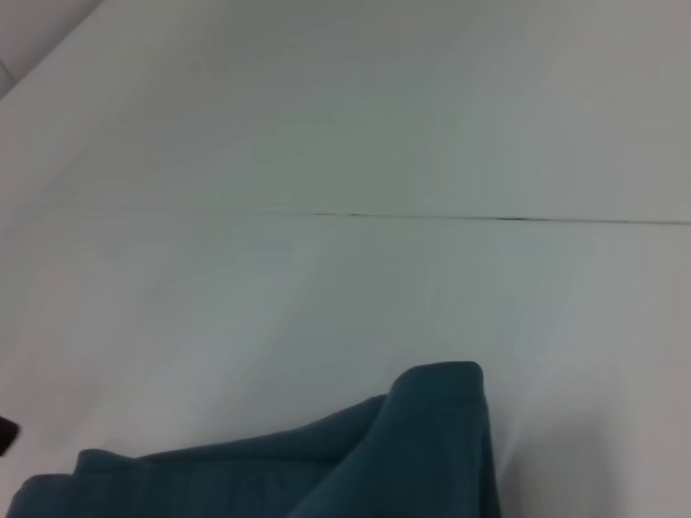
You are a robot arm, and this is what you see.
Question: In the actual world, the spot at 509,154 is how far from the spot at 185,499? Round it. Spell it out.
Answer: thirty centimetres

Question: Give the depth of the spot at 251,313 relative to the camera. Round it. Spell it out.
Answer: fifty-one centimetres

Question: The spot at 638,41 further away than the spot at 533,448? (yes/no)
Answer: yes

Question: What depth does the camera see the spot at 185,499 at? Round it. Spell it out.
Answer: forty centimetres

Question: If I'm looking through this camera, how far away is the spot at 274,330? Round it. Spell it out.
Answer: forty-nine centimetres

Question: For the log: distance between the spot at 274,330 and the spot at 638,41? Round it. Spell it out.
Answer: thirty-four centimetres

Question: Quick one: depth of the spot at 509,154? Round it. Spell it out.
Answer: fifty-three centimetres

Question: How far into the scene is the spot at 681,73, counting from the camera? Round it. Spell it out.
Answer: fifty-two centimetres

